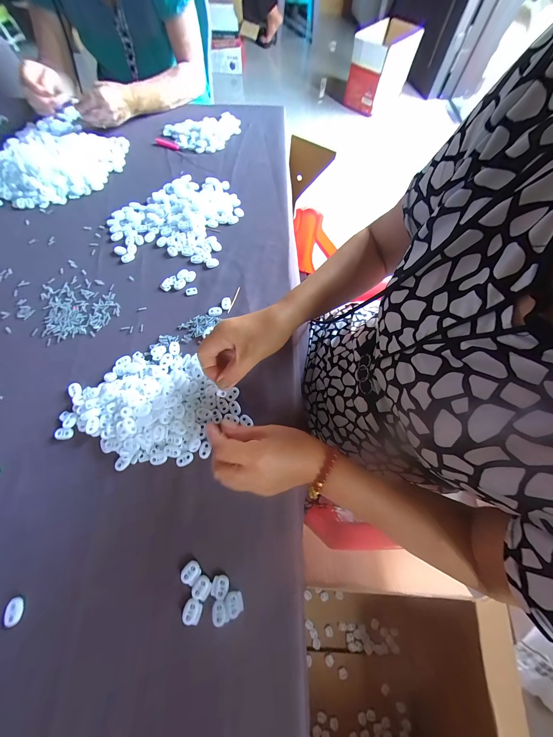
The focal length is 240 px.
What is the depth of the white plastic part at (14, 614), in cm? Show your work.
Opposite edges: (18, 595), (8, 629)
True size ≈ 3.8 cm
Apparent size = √((18 - 8)² + (629 - 595)²) = 35 px
Distance from the camera = focal length × true size / apparent size = 240 × 3.8 / 35 = 26.1 cm
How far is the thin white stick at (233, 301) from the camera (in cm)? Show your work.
Opposite edges: (239, 287), (227, 313)
True size ≈ 5.0 cm
Apparent size = √((239 - 227)² + (313 - 287)²) = 29 px
Distance from the camera = focal length × true size / apparent size = 240 × 5.0 / 29 = 41.4 cm
